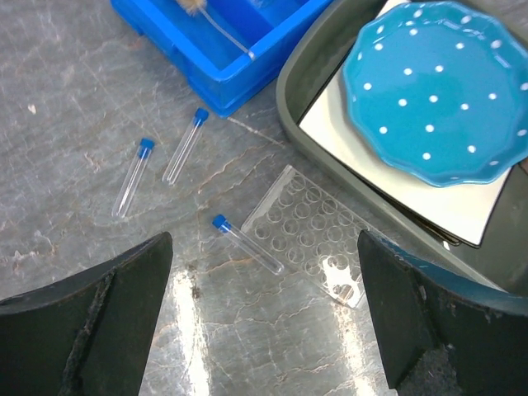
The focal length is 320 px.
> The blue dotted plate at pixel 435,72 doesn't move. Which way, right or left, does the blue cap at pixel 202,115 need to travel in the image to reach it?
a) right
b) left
a) right
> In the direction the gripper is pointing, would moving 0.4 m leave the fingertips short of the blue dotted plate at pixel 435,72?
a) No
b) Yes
a) No
